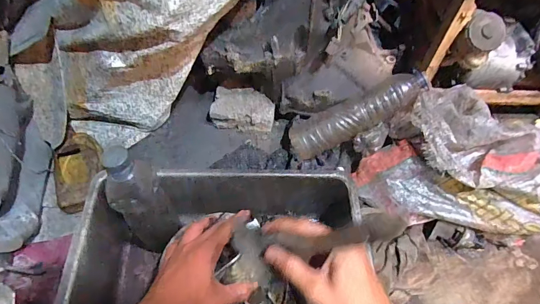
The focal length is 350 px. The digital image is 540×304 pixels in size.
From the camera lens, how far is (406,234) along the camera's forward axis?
0.73 meters

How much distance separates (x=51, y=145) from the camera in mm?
787

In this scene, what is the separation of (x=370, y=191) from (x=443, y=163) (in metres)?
0.16

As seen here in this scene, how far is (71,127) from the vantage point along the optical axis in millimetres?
851

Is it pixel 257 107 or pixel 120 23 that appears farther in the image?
pixel 257 107

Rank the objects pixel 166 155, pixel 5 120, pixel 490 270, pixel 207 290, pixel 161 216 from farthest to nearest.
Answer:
pixel 166 155
pixel 490 270
pixel 5 120
pixel 161 216
pixel 207 290

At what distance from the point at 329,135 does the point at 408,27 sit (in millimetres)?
386

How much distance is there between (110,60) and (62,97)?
21.2 centimetres

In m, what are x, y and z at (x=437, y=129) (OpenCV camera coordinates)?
(0.329, -0.043, 0.718)

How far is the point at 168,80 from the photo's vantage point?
2.606 ft

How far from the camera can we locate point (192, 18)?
58.9 cm

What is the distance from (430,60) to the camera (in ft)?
2.61

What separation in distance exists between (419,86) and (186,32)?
0.49 m

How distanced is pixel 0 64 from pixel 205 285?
2.221 feet

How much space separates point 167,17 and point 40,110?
1.531 ft

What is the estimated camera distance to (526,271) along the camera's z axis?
0.74 metres

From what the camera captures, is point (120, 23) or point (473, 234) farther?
point (473, 234)

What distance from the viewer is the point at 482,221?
2.327 feet

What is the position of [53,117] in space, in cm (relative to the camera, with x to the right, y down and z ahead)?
(-51.9, -8.1, 81.3)

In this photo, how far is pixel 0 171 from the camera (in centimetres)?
63.2

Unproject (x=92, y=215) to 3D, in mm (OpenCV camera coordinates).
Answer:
(-252, 90, 477)

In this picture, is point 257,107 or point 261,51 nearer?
point 261,51

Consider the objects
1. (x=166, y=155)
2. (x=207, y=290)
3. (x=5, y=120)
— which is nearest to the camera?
(x=207, y=290)
